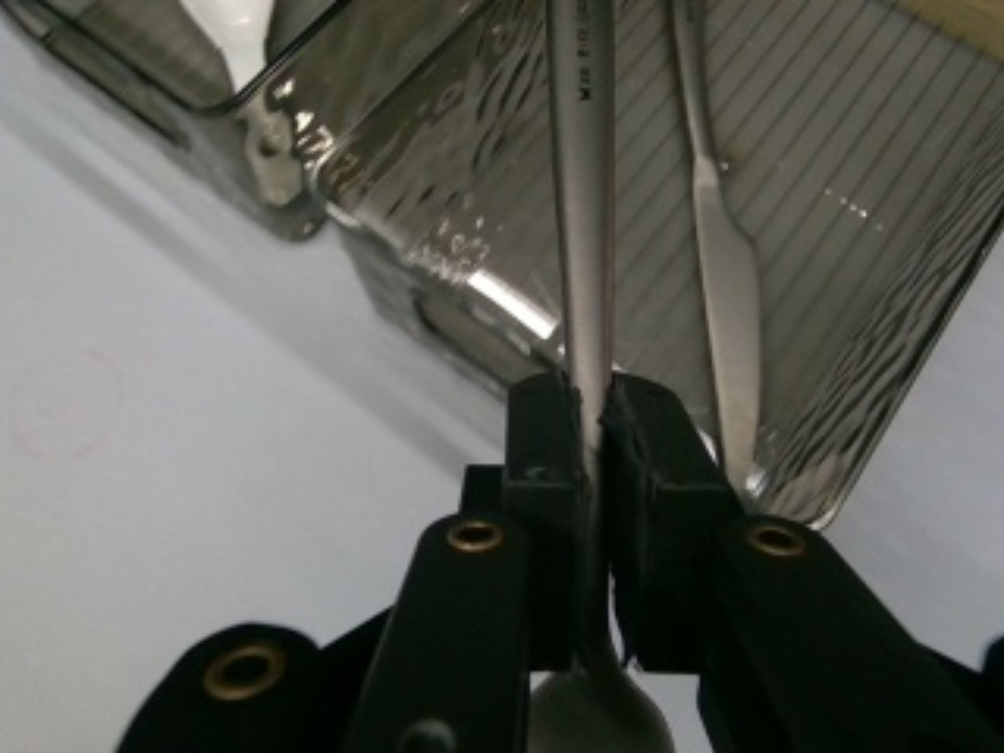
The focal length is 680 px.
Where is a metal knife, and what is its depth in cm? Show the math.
Location: (723, 268)
Edge pixels: (697, 248), (747, 242)
Size in pixels = √((747 − 697)² + (248 − 242)²) = 50 px
Actual size ≈ 1.9 cm
Distance from the camera = focal length × actual size ÷ size in pixels = 680 × 1.9 ÷ 50 = 25.8 cm
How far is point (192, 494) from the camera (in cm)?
22.8
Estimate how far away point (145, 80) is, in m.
0.187
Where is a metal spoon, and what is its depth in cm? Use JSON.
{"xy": [582, 189], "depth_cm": 8.5}
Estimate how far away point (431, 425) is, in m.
0.234
